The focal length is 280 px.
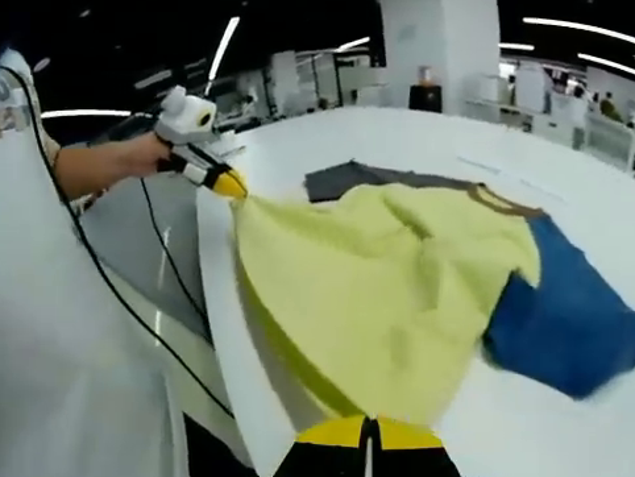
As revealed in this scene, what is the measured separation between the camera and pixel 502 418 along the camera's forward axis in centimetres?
12.2

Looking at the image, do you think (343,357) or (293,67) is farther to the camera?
(293,67)

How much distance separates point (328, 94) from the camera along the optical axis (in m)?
5.460

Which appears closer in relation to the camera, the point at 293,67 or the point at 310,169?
the point at 310,169

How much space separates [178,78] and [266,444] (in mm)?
6768

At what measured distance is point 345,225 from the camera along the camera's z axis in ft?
1.095

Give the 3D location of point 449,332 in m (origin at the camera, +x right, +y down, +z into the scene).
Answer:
(0.100, 0.070, 0.186)

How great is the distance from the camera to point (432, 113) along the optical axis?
4.135 ft

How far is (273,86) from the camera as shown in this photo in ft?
17.514

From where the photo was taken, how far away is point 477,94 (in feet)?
8.059

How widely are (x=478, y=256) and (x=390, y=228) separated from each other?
124mm

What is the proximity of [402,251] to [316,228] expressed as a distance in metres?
0.106

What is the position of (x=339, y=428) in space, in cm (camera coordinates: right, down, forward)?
(0.6, 6.8, 8.3)

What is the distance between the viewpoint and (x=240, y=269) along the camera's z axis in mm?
337

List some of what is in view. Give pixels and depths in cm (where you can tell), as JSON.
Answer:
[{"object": "black cable", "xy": [128, 301]}, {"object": "blue sleeve", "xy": [571, 324], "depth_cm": 15.9}]

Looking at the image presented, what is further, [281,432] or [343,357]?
[343,357]

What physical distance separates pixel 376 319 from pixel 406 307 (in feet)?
0.095

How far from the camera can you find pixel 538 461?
0.086 meters
